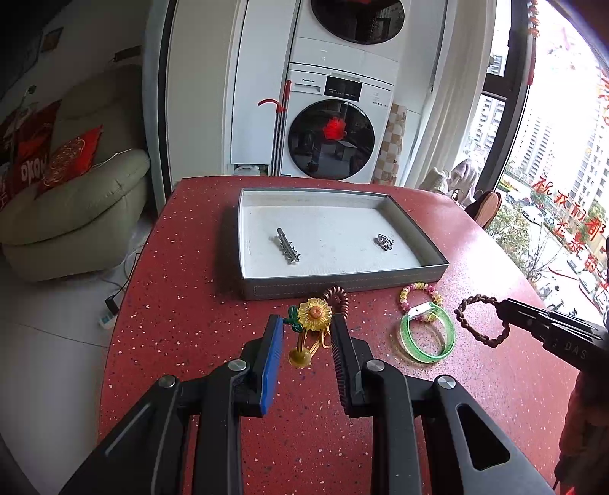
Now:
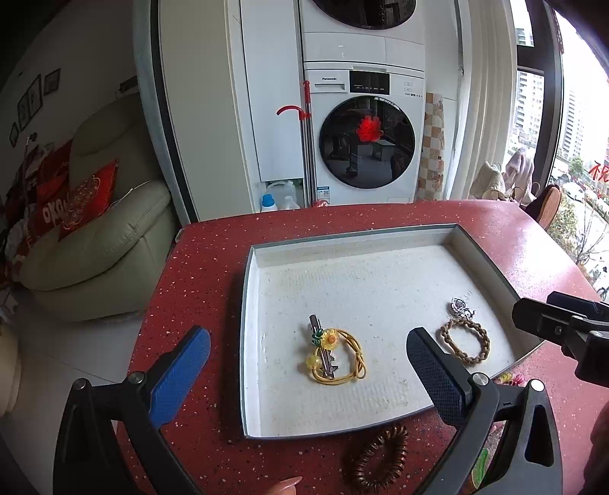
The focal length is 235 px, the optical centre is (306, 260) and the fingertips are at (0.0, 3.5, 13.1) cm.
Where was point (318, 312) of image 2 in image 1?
[284, 230]
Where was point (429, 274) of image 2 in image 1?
[364, 221]
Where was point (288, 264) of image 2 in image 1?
[264, 205]
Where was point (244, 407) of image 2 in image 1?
[241, 263]
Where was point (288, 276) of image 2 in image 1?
[264, 211]
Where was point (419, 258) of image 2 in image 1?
[358, 212]
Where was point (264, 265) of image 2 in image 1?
[247, 204]
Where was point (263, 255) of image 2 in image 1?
[249, 196]
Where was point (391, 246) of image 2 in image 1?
[339, 203]
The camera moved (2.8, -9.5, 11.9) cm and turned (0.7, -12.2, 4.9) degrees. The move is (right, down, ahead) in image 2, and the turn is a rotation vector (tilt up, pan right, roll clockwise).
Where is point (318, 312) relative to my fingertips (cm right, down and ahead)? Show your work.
Same point in image 1: (284, 230)
Lens distortion: small
With the camera's turn undone = (284, 230) rotated by (-0.7, 12.2, -4.9) degrees = (332, 233)
Shift in y = 233 - 312 = -79 px
Pixels from centre = 233 - 260 = -27 px
Depth = (focal length · move down - pixels from centre · move ahead) / shift = (235 · (-9.5) - (-27) · 11.9) / (-79) = (-2232.5 - (-321.3)) / (-79) = -1911.2 / (-79) = 24.2 cm
Right of the camera = (x - centre x) · depth / focal length = (318 - 306) · 24.2 / 235 = 1.2 cm
Down from the camera = (y - centre y) · depth / focal length = (312 - 260) · 24.2 / 235 = 5.4 cm
Offset = (right, down, depth) - fingertips = (1.2, 5.4, 24.2) - (0.0, 3.5, 13.1) = (1.2, 1.9, 11.1) cm
Between the fingers? no
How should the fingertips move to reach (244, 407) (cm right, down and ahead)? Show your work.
Same point in image 1: (241, 263)
Lens distortion: too large to triangulate
Estimated depth ≈ 14.1 cm
Right of the camera ≈ -4.5 cm
Down from the camera ≈ 10.5 cm
Offset = (right, down, depth) - fingertips = (-4.5, 10.5, 14.1) - (0.0, 3.5, 13.1) = (-4.5, 7.0, 1.0) cm
Between the fingers? no
